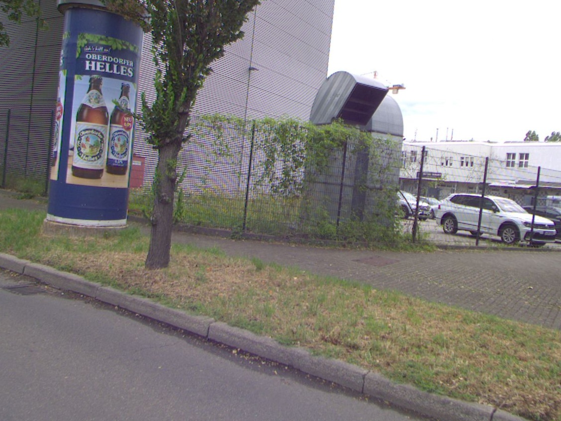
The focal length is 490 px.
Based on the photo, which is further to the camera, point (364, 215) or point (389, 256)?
point (364, 215)

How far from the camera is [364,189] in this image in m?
12.3

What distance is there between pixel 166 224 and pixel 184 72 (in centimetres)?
191

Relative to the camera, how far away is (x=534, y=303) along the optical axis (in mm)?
7643

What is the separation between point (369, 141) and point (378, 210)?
183cm

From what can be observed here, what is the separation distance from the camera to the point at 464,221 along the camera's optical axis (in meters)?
18.4

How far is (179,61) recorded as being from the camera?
6536 mm

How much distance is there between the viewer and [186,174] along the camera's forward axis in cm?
686

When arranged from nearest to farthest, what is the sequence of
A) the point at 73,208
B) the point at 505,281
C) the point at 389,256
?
the point at 73,208 → the point at 505,281 → the point at 389,256

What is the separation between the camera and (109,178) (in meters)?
8.99

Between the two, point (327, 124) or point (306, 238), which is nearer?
point (306, 238)

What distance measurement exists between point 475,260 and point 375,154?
3.65 meters

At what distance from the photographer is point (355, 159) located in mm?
12023

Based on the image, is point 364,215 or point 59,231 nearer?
point 59,231

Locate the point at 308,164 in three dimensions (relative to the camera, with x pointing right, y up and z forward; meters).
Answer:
(0.68, 1.05, 11.53)

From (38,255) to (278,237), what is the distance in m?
5.44

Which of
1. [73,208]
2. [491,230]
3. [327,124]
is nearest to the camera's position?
[73,208]

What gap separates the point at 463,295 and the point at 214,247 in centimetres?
496

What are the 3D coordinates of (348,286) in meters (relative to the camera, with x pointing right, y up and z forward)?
(0.98, -1.05, 7.00)

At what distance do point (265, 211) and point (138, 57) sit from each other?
4.98m

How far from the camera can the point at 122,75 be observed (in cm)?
892

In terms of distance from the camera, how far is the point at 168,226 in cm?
658

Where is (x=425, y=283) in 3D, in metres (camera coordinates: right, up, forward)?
(2.55, -1.22, 8.45)
